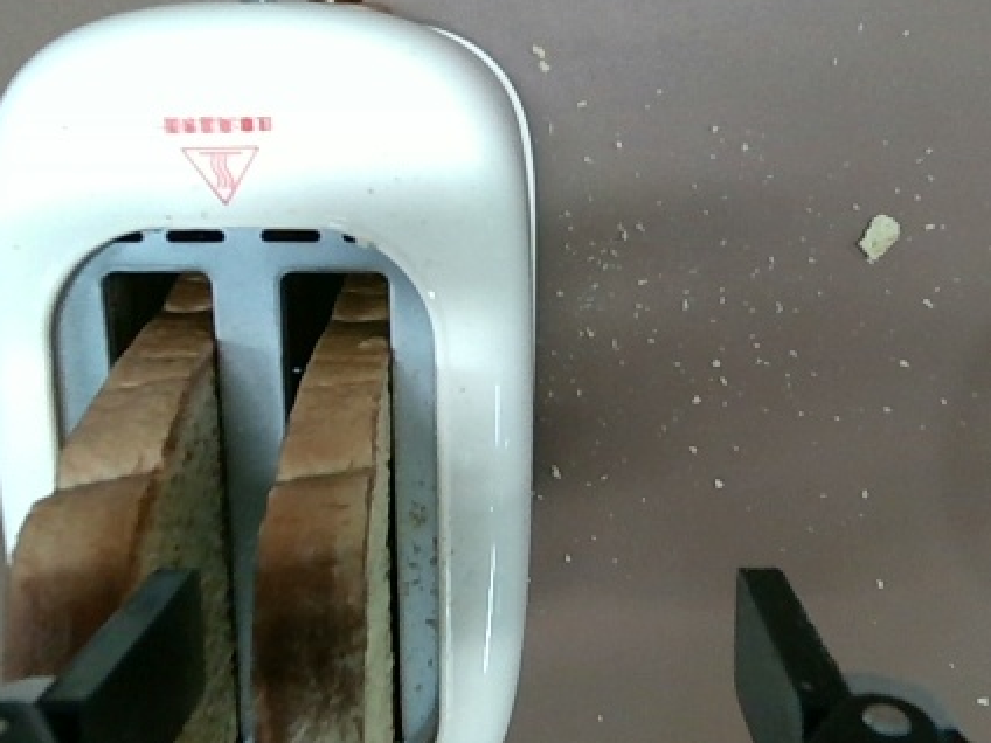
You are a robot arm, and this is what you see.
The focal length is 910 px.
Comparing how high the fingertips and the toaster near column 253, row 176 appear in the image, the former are lower.
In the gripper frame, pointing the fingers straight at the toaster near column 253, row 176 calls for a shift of 51 millimeters to the left and 74 millimeters up.
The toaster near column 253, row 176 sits 100 millimeters from the gripper's fingertips.
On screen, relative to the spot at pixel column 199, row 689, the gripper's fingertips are higher.
